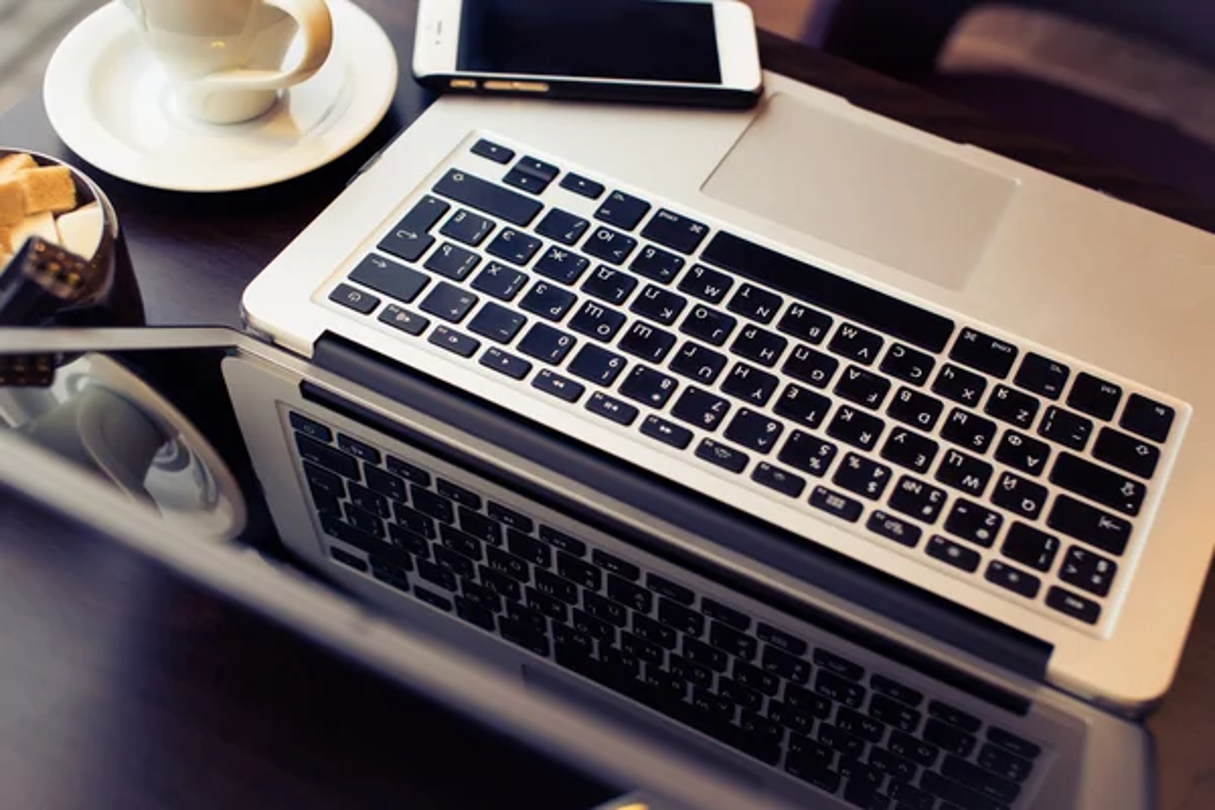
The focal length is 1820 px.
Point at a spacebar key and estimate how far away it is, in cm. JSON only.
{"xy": [829, 292], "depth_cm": 62.8}
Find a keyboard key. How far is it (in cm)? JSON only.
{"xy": [1098, 484], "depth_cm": 58.2}
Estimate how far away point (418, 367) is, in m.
0.600
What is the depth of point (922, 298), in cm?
63.2
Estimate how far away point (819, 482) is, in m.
0.577
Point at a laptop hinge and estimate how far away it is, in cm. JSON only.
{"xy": [691, 521], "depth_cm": 57.5}
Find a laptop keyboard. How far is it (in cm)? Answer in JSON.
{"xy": [778, 377], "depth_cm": 60.2}
